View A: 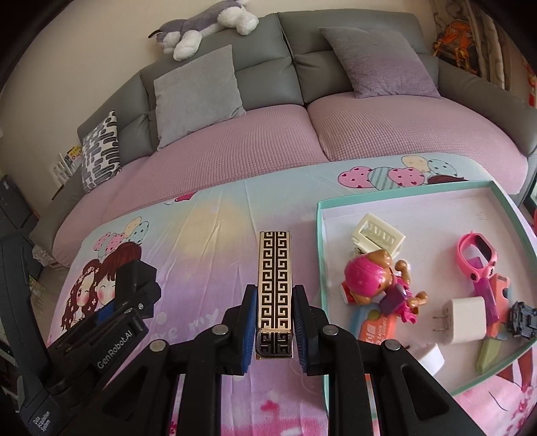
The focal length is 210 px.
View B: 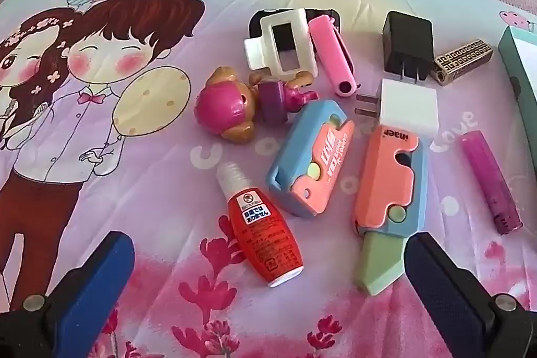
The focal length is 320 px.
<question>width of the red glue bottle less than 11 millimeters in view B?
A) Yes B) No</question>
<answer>B</answer>
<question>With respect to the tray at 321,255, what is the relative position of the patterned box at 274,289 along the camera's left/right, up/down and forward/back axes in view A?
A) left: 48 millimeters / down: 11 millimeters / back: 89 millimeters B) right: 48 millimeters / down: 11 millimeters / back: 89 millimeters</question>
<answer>A</answer>
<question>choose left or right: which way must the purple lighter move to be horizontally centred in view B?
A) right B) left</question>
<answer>B</answer>
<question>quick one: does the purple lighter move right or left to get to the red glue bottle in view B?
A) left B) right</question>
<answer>A</answer>
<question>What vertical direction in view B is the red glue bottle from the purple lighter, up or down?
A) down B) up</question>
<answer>A</answer>
